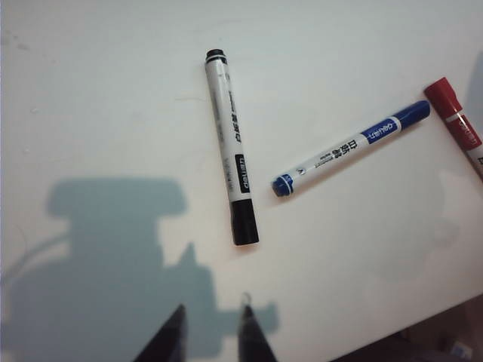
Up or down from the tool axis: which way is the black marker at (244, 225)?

down

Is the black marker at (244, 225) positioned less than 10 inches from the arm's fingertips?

yes

